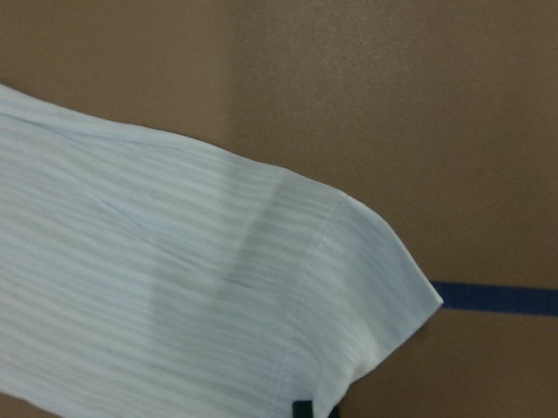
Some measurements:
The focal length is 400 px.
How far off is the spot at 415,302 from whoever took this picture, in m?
0.153 m
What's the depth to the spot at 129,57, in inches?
6.6 in
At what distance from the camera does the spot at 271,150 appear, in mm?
162 mm
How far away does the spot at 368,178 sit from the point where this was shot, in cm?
15.8 cm
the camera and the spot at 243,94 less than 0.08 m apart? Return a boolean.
False
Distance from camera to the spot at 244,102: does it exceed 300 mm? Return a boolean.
False
